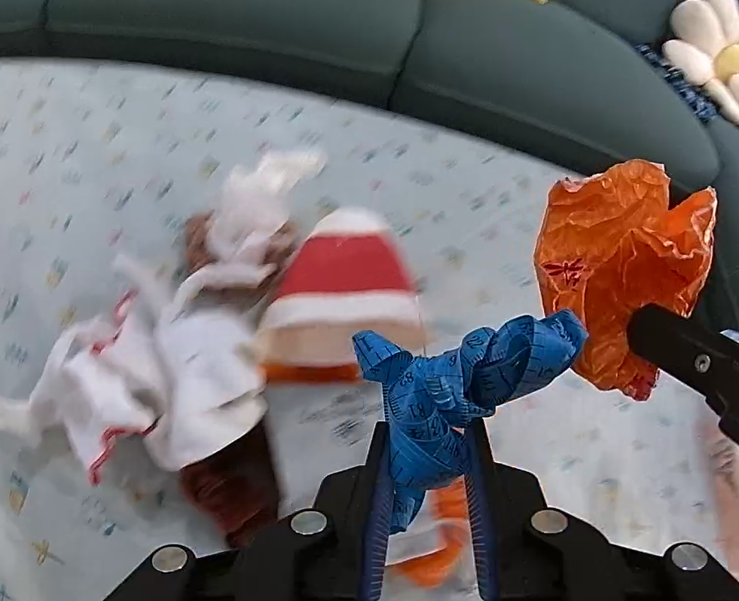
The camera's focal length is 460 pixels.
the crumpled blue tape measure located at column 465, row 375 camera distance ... 125 millimetres
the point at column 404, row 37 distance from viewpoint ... 679 millimetres
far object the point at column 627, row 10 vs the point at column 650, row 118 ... the point at column 627, row 10
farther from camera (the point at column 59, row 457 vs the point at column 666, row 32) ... the point at column 666, row 32
